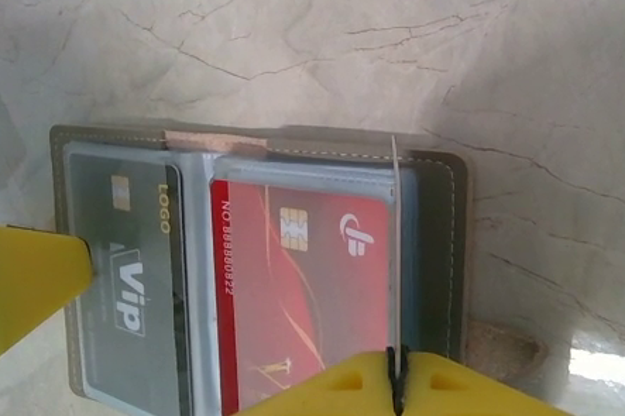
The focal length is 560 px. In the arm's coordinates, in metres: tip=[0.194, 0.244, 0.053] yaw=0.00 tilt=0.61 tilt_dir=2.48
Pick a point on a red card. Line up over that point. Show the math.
Red card: at (301, 254)
Going straight down, the gripper lands at: (488, 306)
Error right in the image: about -0.047 m
Error up in the image: about 0.010 m
Image right, in the arm's axes = (cos(yaw), sin(yaw)) = (cos(0.00), sin(0.00)) = (1.000, 0.000)
Image up, in the arm's axes = (-sin(yaw), cos(yaw)) = (0.000, 1.000)
Move = error right * image right + error up * image up = -0.047 * (1.000, 0.000) + 0.010 * (0.000, 1.000) = (-0.047, 0.010) m
New position = tip + move = (0.194, 0.244) + (-0.047, 0.010) = (0.147, 0.254) m
Length of the move = sqrt((-0.047)^2 + 0.010^2) = 0.048 m
Already lined up (within 0.02 m)? 0.048 >= 0.02, so no
